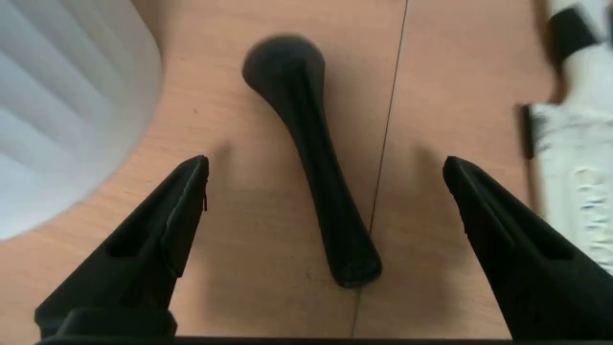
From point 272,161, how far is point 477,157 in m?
0.109

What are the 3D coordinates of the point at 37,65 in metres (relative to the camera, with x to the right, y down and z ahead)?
(-0.097, -0.039, 0.113)

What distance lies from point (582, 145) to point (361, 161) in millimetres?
105

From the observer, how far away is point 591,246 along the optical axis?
0.444 ft

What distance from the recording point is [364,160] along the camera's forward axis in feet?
0.551

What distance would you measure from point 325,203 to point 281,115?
51 millimetres

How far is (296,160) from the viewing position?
0.550ft

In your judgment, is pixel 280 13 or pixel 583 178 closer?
pixel 583 178

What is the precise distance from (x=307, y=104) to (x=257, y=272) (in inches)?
3.40

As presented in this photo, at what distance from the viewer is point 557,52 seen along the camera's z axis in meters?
0.179

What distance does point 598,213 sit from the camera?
139 millimetres

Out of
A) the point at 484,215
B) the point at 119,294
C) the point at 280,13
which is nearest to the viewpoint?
the point at 119,294

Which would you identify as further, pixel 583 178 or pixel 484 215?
pixel 583 178

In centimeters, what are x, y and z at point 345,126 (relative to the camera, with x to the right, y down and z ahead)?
(2.2, -2.5, 17.5)

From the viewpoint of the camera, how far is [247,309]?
0.151m

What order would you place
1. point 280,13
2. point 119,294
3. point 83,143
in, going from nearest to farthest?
1. point 119,294
2. point 83,143
3. point 280,13

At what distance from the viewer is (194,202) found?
0.110m

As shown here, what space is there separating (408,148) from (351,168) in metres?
0.034

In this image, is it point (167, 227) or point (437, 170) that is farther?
point (437, 170)

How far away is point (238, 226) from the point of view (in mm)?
160

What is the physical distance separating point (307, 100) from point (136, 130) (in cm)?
9.5

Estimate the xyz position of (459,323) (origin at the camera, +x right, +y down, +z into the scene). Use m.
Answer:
(0.073, 0.071, 0.147)

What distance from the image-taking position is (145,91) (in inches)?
6.69
